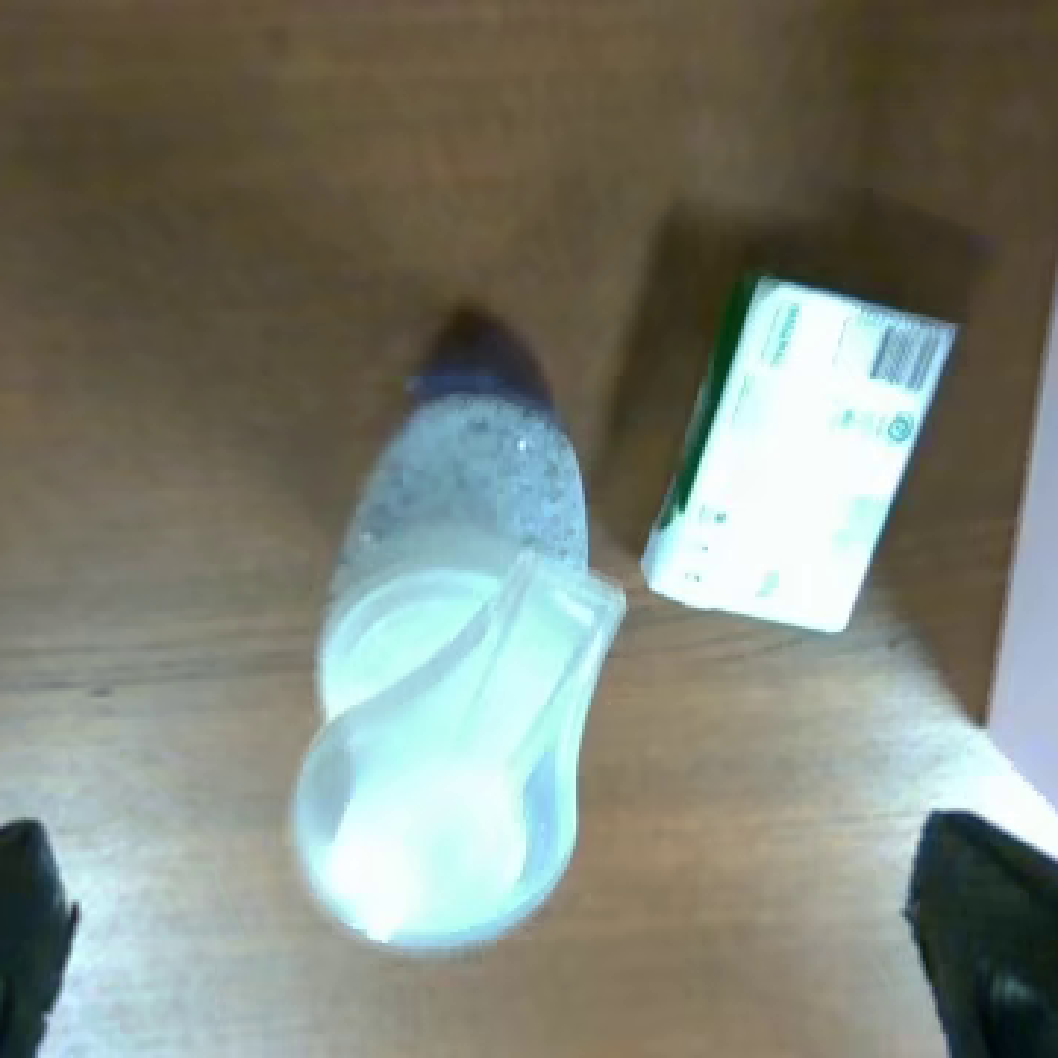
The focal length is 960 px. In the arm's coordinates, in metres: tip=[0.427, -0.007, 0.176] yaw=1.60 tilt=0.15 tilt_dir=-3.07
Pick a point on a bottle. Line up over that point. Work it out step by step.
Bottle: pixel (415, 765)
Going straight down, the gripper lands at: (496, 734)
Error right in the picture ≈ -0.010 m
Error up in the picture ≈ -0.004 m
Picture right, in the arm's axes = (cos(yaw), sin(yaw)) = (cos(1.60), sin(1.60)) = (-0.029, 1.000)
Picture up, in the arm's axes = (-sin(yaw), cos(yaw)) = (-1.000, -0.029)
Move = error right × picture right + error up × picture up = -0.010 × (-0.029, 1.000) + (-0.004) × (-1.000, -0.029) = (0.004, -0.010) m
Goal = tip + move = (0.427, -0.007) + (0.004, -0.010) = (0.431, -0.017) m
Distance to move = √(0.004² + (-0.010)²) = 0.011 m
Lined up before moving (within 0.02 m)? 0.011 < 0.02, so yes
